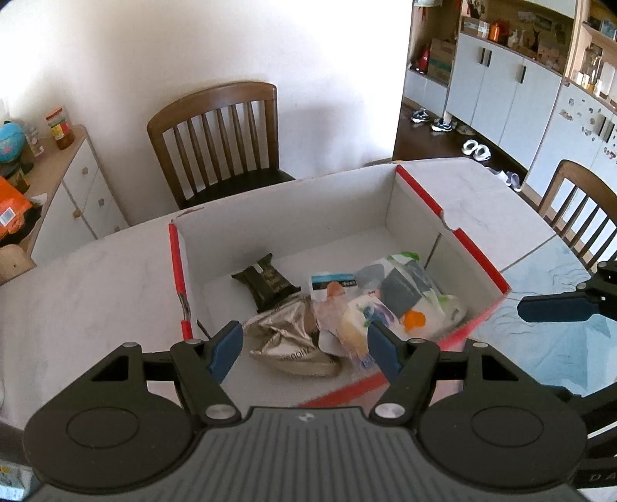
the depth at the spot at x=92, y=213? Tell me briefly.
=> Depth: 72 centimetres.
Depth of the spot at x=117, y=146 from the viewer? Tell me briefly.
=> Its depth is about 83 centimetres.
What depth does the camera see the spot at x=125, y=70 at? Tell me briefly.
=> The spot at x=125, y=70 sits about 65 centimetres away.
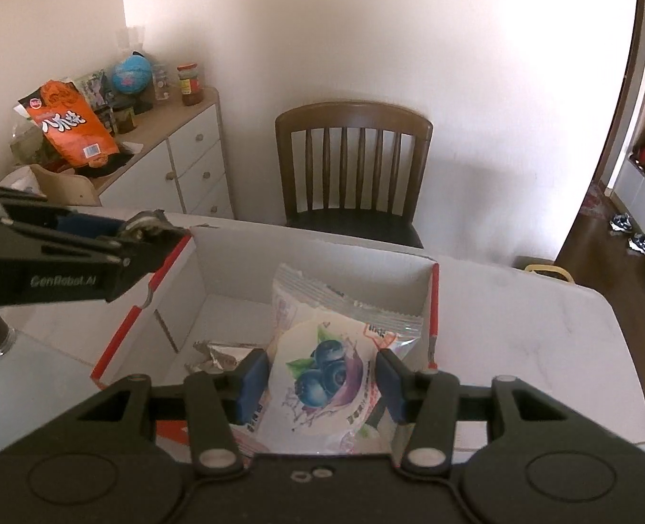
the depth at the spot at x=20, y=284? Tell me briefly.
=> Depth: 9 centimetres.
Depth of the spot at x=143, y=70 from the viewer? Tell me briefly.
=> Its depth is about 93 centimetres.
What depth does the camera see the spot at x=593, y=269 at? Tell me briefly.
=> The spot at x=593, y=269 sits about 165 centimetres away.
